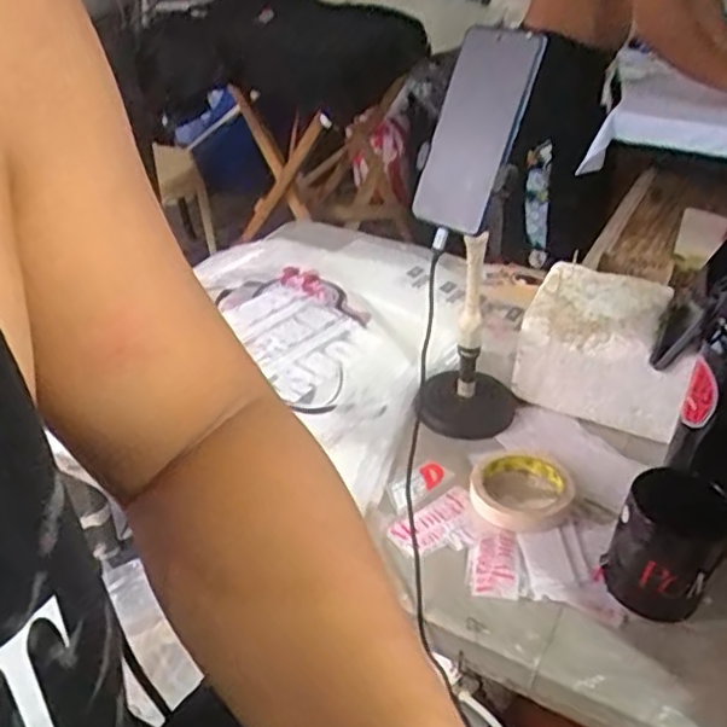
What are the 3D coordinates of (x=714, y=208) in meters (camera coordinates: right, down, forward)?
(0.655, -0.290, 1.389)

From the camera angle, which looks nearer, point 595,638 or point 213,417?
point 213,417

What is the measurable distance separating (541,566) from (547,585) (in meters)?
0.021

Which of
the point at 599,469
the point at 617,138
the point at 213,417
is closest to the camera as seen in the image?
the point at 213,417

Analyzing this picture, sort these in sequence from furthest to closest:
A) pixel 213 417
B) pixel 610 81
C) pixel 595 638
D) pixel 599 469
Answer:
pixel 610 81 > pixel 599 469 > pixel 595 638 > pixel 213 417

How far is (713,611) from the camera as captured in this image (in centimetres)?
61.5

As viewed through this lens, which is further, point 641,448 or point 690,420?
point 641,448

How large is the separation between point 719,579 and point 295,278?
0.639 meters

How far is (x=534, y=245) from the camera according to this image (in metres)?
1.760

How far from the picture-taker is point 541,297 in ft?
2.664

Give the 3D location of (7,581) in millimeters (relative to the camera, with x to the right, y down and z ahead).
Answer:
(-102, 63, 214)

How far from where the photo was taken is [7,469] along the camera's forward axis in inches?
7.99

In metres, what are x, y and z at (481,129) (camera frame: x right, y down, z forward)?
(0.100, -0.199, 0.633)

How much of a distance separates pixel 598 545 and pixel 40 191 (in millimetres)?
585

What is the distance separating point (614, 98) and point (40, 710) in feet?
5.774

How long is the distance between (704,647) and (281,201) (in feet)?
7.068

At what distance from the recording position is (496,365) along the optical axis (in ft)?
3.116

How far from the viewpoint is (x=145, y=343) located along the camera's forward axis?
27.4cm

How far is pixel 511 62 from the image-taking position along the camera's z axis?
0.618 meters

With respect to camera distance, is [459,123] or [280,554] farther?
[459,123]

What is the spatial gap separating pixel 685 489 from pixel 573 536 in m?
0.121

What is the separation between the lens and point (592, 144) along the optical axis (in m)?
1.654

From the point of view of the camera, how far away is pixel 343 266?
3.666 ft
